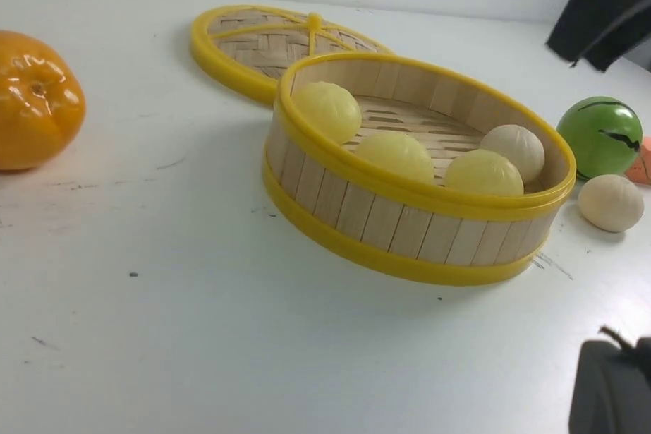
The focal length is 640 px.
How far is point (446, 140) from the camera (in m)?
0.524
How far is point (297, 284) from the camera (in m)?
0.370
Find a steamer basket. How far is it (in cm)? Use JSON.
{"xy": [429, 233], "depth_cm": 38.7}
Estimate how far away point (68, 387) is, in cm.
27.5
